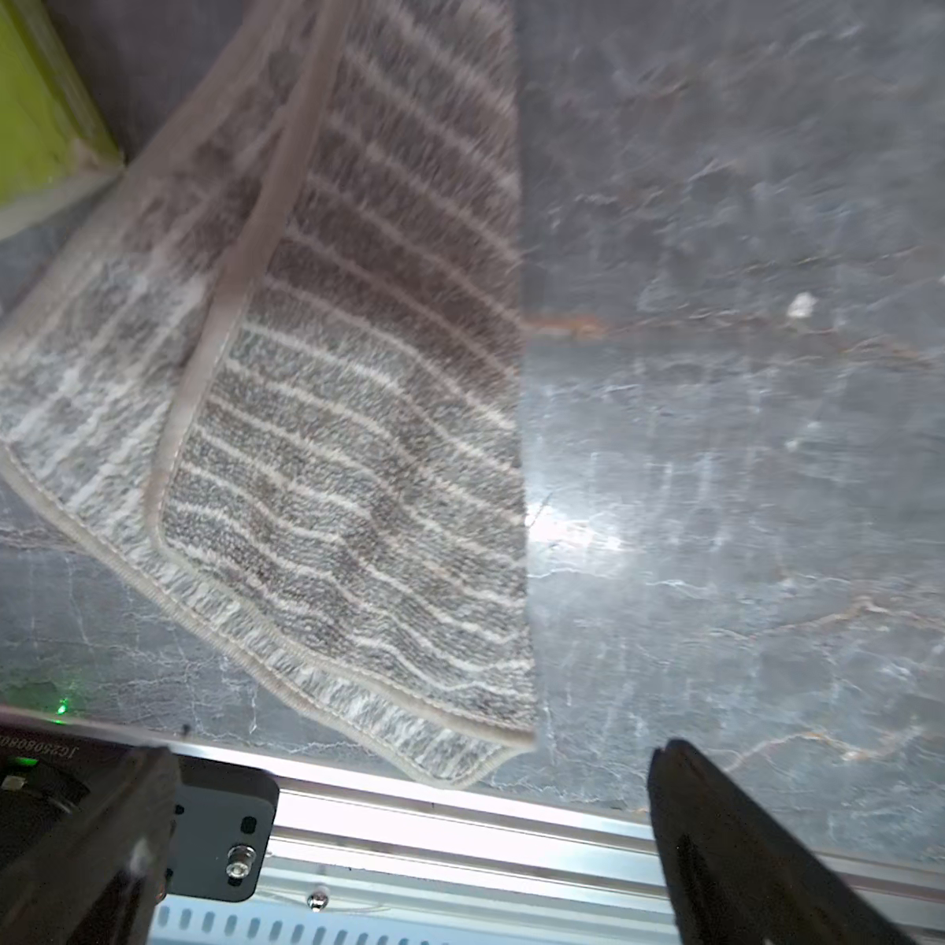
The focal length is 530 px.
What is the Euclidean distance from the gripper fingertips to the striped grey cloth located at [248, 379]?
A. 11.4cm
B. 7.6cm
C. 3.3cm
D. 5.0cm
A
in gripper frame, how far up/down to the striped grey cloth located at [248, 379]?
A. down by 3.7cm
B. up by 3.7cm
B
